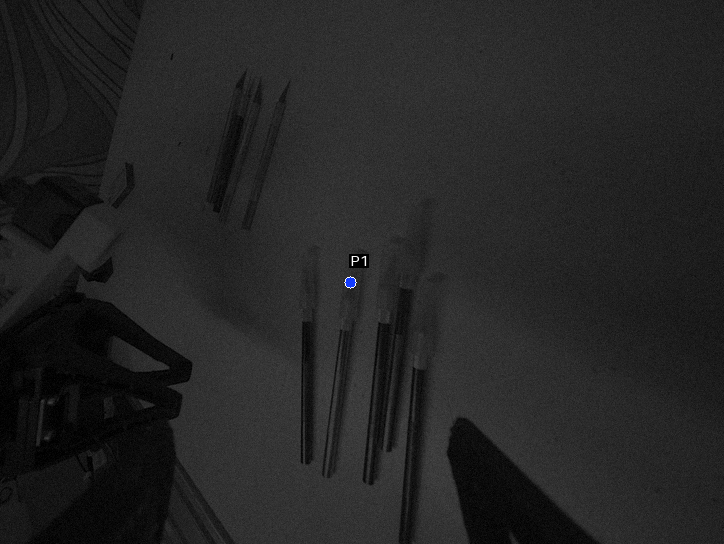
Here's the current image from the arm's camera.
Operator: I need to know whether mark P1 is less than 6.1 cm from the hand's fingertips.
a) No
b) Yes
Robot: a) No
